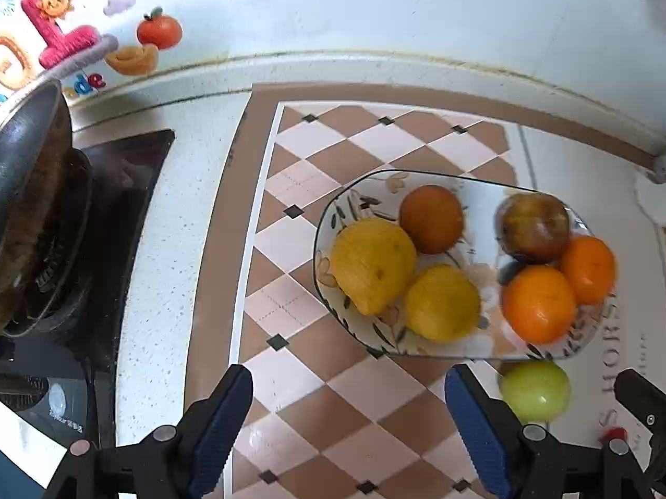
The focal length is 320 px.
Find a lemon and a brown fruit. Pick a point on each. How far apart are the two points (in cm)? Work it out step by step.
Lemon: at (372, 256), depth ~ 20.4 cm
Brown fruit: at (430, 211), depth ~ 22.3 cm
Gap across the image ~ 5.6 cm
Depth gap = 22.3 - 20.4 = 1.9 cm
Distance = sqrt(gap across the image**2 + depth gap**2) = sqrt(5.6**2 + 1.9**2) = 5.9 cm
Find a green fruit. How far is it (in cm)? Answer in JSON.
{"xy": [534, 388], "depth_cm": 20.0}
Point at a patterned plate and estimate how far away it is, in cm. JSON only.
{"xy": [375, 195], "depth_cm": 27.1}
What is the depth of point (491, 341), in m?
0.24
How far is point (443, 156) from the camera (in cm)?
30.1
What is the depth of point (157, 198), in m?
0.30
